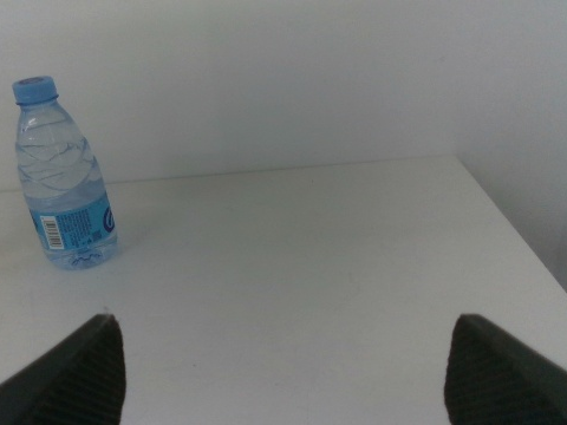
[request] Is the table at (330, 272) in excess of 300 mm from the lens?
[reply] yes
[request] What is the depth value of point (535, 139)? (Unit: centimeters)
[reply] It's roughly 64.1 cm from the lens.
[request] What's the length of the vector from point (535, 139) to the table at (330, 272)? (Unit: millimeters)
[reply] Estimated: 347 mm.
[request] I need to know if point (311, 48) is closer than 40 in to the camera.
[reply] yes
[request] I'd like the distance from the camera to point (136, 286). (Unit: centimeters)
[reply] I'd estimate 44.2 cm.
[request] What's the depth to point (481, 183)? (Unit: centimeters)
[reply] Depth: 66.6 cm.
